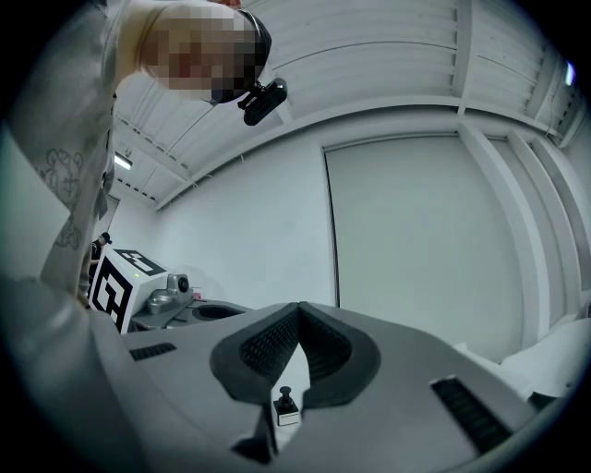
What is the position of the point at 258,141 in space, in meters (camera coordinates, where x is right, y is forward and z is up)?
(-0.410, 1.275, 0.991)

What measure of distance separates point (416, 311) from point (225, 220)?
1642mm

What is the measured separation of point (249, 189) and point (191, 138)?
1146 millimetres

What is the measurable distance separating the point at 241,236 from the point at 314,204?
63.6cm

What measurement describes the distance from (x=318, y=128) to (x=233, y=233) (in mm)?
1269

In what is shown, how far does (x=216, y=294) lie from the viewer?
1.010 meters

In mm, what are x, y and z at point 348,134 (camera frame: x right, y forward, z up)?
(471, 1071, 933)

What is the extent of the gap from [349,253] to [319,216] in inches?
12.25

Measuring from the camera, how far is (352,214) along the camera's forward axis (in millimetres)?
954

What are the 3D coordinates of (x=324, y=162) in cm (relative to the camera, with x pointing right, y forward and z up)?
(24.4, 114.6, 66.0)

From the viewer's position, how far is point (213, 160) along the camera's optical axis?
1.474 m

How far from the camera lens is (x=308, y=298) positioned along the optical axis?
2.445ft

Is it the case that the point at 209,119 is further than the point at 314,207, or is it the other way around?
the point at 209,119

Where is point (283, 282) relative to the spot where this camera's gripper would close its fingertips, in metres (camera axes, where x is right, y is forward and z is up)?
(-0.081, 0.730, -0.233)

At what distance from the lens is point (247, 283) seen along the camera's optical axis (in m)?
0.932

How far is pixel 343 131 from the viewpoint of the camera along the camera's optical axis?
105.3 cm

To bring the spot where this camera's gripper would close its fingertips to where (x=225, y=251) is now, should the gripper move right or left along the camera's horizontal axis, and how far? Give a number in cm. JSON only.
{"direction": "left", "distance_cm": 60.4}

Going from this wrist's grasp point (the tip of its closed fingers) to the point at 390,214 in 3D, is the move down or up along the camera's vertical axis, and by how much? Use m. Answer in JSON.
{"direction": "up", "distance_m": 0.200}

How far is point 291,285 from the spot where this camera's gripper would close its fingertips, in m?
0.746

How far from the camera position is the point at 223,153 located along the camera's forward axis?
1409mm

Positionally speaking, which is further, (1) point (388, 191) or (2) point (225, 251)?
(2) point (225, 251)

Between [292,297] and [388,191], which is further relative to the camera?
[388,191]

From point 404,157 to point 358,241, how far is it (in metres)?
0.870

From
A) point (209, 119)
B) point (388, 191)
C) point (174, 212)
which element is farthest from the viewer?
point (174, 212)

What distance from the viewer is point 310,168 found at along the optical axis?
106.0cm

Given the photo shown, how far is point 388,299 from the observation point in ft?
2.298

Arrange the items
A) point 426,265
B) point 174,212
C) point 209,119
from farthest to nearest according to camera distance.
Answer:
point 174,212, point 209,119, point 426,265
